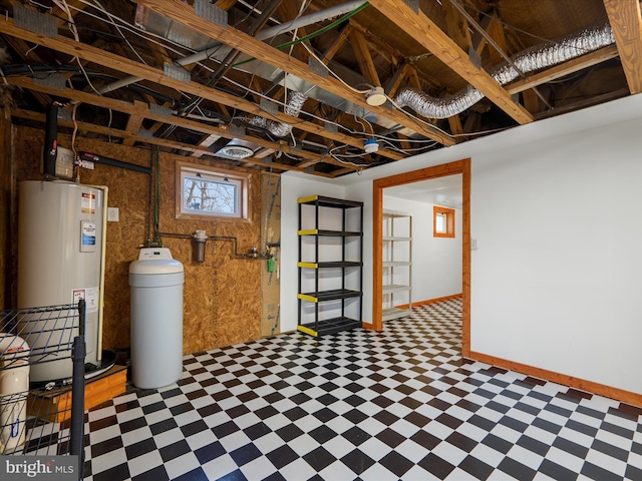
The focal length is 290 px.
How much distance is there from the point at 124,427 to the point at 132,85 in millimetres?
2570

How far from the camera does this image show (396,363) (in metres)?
3.35

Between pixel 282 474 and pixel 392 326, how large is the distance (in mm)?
3517

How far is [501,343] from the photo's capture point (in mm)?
3277

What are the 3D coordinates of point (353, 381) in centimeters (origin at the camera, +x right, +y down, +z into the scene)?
(32, 140, 289)

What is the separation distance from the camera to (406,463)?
5.94 feet

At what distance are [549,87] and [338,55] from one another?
6.07 ft

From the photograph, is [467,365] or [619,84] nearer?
[619,84]

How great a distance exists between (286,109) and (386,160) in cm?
187

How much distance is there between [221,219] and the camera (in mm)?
3818

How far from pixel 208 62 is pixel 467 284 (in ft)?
11.5

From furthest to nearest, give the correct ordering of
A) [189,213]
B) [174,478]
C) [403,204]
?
[403,204] → [189,213] → [174,478]

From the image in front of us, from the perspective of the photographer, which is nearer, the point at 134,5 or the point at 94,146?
the point at 134,5

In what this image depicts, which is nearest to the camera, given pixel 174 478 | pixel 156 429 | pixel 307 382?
pixel 174 478

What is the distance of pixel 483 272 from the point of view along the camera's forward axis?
3.45 meters

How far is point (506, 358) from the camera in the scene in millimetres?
3238

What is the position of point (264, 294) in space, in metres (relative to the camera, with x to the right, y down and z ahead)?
(-0.82, 0.77, 4.19)

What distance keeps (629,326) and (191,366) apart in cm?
424

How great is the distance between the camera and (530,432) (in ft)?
6.93

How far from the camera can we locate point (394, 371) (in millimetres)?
3131

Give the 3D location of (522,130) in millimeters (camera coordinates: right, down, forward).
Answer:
(1893, -1034, 2738)

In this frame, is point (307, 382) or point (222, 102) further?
point (307, 382)

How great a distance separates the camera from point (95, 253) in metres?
2.54
